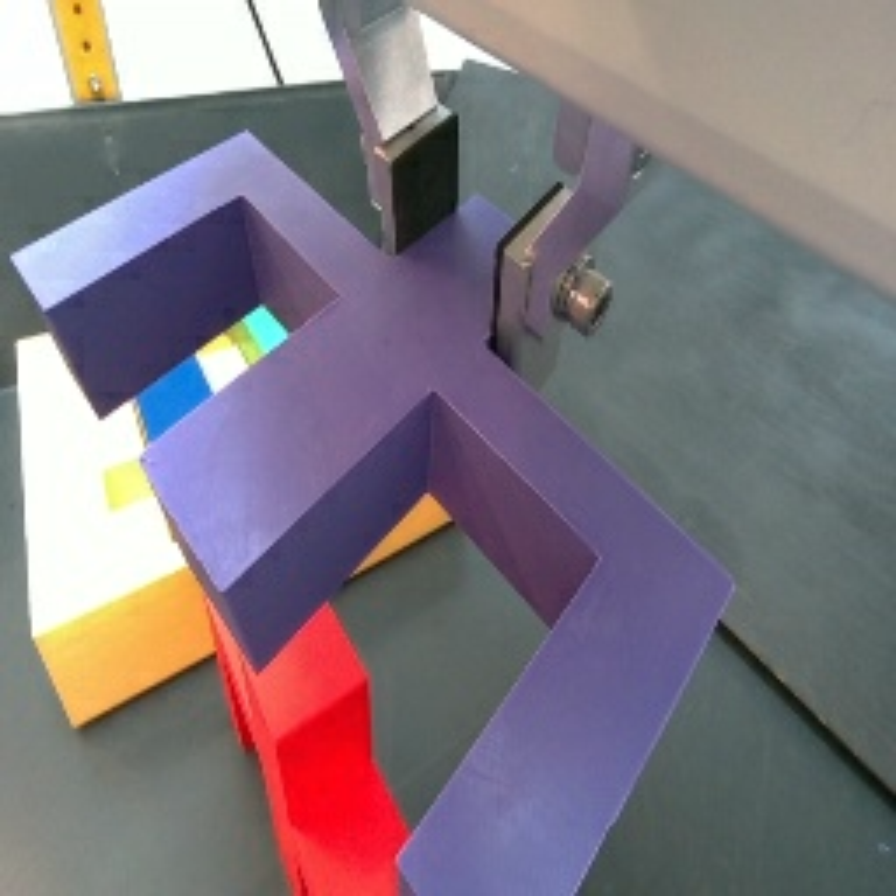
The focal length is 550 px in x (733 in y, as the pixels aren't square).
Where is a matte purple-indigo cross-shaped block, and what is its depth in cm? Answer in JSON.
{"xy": [386, 390], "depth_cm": 12.0}
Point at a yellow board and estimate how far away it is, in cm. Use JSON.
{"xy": [117, 607], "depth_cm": 24.3}
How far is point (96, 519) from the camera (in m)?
0.271
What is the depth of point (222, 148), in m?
0.161
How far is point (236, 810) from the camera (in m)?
0.238
